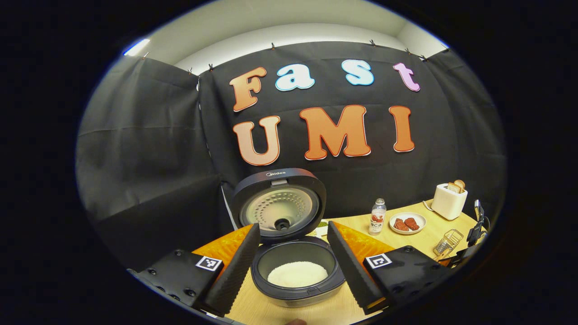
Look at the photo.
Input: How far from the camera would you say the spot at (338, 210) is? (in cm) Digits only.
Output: 76.9
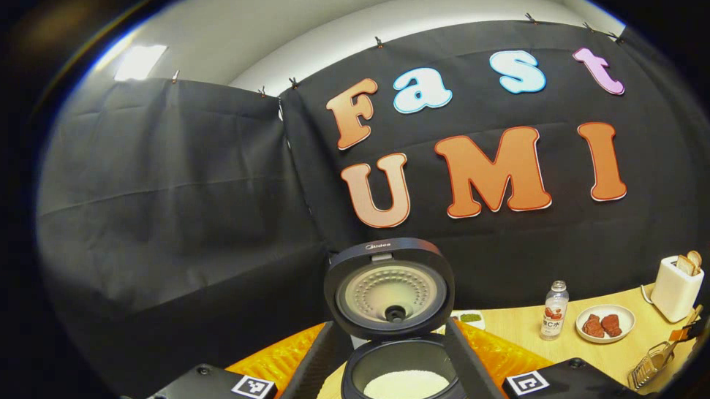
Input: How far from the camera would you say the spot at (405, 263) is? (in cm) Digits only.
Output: 34.4
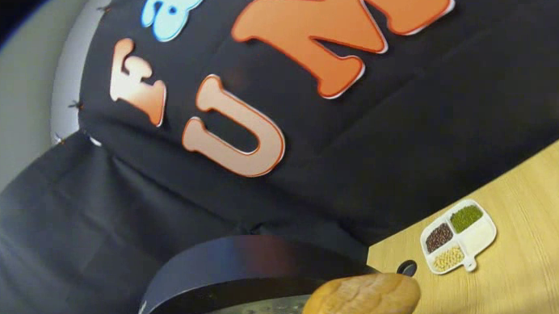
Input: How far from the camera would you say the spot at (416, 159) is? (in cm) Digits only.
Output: 52.0
